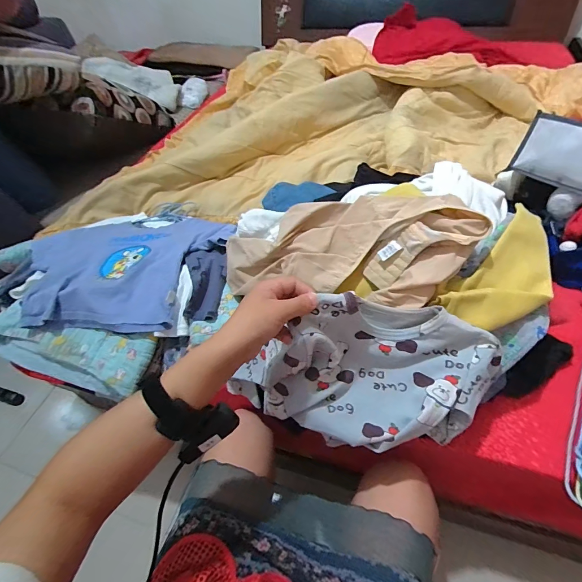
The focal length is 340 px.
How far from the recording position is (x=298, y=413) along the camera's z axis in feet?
1.491

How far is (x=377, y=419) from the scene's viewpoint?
460mm

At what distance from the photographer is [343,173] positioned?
3.300 feet

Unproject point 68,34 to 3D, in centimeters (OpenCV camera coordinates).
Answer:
(-138.4, -159.1, 212.0)

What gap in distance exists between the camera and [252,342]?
0.362m

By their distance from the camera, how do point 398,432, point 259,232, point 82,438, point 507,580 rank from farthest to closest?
point 507,580 → point 259,232 → point 398,432 → point 82,438

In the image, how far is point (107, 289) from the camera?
25.13 inches

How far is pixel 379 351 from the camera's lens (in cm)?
46.2

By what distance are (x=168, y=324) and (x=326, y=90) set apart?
100.2cm

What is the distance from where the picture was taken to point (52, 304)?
0.610 meters

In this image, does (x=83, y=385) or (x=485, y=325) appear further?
(x=83, y=385)

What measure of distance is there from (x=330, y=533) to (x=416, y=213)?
46.6cm

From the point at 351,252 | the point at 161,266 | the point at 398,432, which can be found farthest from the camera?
the point at 161,266

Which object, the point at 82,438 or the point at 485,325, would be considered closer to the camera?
the point at 82,438

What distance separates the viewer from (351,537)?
18.82 inches

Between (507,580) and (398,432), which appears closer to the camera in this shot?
(398,432)

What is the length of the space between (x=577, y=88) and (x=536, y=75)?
0.143 m

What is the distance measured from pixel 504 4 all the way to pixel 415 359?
89.65 inches

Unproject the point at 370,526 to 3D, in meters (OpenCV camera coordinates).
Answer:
(0.112, 0.331, 0.480)

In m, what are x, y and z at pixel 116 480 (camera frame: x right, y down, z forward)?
(-0.165, 0.178, 0.322)

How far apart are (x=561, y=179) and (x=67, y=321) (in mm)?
1015

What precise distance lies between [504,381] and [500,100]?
1030mm

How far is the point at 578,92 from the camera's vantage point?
3.946 ft
